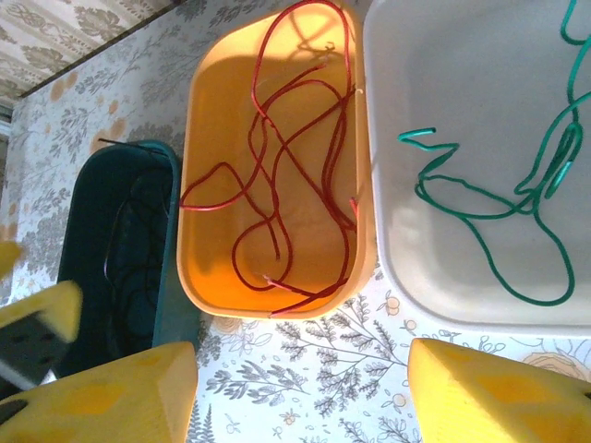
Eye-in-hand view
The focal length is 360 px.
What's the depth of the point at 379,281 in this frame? Around 281 millimetres.
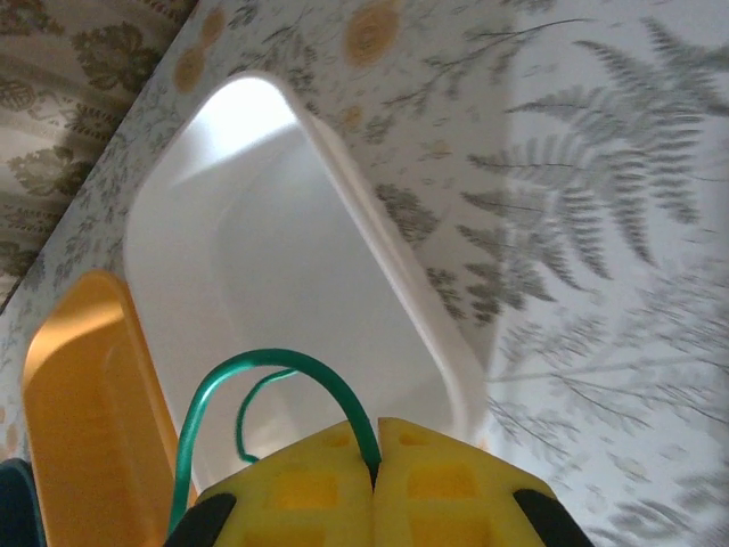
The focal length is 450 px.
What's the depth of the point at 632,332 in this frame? Around 191 millimetres.
